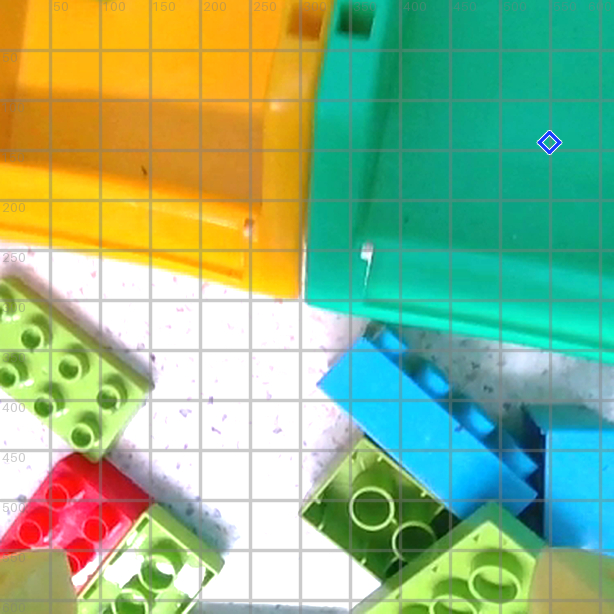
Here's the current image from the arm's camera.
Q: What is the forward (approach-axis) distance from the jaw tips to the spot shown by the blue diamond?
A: 126 mm
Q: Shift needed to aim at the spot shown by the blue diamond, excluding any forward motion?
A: 74 mm right, 43 mm up
